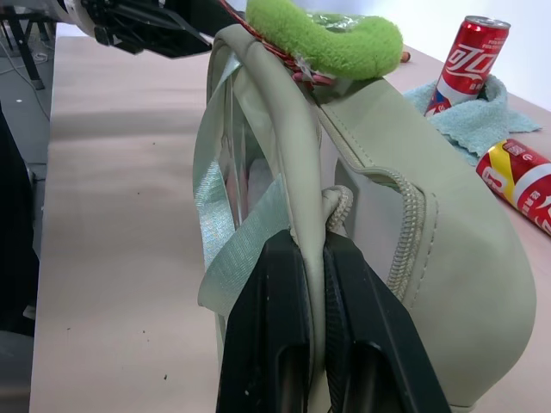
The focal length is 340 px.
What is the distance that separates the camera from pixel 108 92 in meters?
0.48

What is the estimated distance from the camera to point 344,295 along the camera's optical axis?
6.5 cm

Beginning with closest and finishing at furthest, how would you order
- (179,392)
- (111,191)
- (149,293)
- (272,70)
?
(272,70) < (179,392) < (149,293) < (111,191)

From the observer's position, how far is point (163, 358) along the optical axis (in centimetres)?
20.6

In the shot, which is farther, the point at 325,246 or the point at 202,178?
the point at 202,178

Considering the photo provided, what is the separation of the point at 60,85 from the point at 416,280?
56.9 centimetres

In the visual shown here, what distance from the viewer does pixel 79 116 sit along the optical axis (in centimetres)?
42.6

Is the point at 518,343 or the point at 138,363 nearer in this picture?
the point at 518,343

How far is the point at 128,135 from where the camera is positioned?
0.40 m

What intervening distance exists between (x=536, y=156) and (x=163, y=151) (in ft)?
1.29

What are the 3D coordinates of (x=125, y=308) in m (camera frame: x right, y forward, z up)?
(-0.099, 0.230, -0.070)

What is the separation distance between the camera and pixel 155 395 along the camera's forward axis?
19.0 cm

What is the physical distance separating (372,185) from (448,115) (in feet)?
1.33

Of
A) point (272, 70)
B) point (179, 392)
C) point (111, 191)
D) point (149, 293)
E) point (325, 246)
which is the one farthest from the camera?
point (111, 191)

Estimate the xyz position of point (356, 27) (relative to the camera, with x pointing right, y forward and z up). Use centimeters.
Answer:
(3.6, 14.1, 7.5)

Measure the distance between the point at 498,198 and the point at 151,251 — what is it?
35.9 cm

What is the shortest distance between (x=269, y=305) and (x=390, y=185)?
5.5 centimetres

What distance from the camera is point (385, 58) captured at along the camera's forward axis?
0.14 metres

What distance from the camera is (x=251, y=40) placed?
5.77 inches

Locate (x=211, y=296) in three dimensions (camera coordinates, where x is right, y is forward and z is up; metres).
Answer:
(-0.024, 0.134, -0.035)

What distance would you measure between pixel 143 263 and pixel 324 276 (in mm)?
217

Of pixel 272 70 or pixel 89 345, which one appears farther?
pixel 89 345

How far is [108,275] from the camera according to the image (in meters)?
0.25
